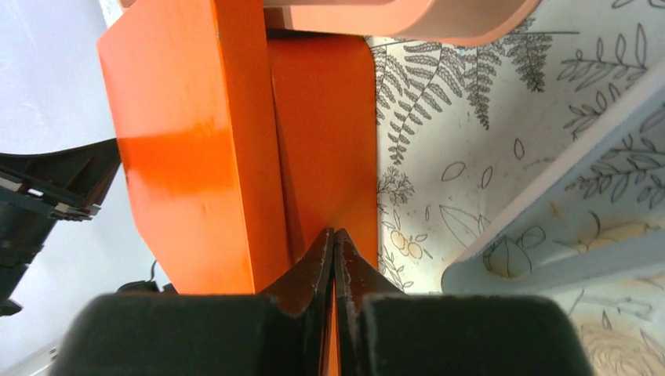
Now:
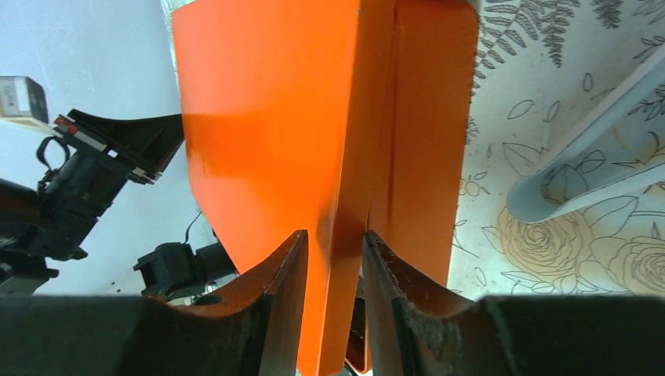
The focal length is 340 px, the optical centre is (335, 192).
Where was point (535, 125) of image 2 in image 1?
[470, 190]
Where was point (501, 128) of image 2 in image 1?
[436, 189]
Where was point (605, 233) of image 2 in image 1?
hidden
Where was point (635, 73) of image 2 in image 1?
[566, 145]
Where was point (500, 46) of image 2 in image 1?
[425, 100]
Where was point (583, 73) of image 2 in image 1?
[513, 138]
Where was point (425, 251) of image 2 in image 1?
hidden
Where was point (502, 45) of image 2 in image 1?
[427, 99]
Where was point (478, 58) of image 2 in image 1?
[405, 111]
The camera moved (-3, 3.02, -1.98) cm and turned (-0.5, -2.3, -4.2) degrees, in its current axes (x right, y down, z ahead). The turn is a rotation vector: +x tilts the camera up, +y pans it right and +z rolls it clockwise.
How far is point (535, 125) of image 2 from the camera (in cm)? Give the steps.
Same point in image 1: (470, 190)
Lens distortion: small
Corrected for the turn = (470, 190) rotated by (0.5, 2.3, 4.2) degrees = (486, 198)
Parallax in y = 198 − 125 = 73 px
Pixels from centre = 198 − 192 = 6 px
Depth = (focal length × move down − pixels from centre × move ahead) / parallax = (340 × 3.02 − 6 × (-1.98)) / 73 = (1026.8 − (-11.88)) / 73 = 1038.68 / 73 = 14.2 cm
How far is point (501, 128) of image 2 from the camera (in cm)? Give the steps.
Same point in image 1: (436, 189)
Lens distortion: small
Corrected for the turn = (436, 189) rotated by (0.5, 2.3, 4.2) degrees = (451, 194)
Parallax in y = 194 − 128 = 66 px
Pixels from centre = 194 − 192 = 2 px
Depth = (focal length × move down − pixels from centre × move ahead) / parallax = (340 × 3.02 − 2 × (-1.98)) / 66 = (1026.8 − (-3.96)) / 66 = 1030.76 / 66 = 15.6 cm
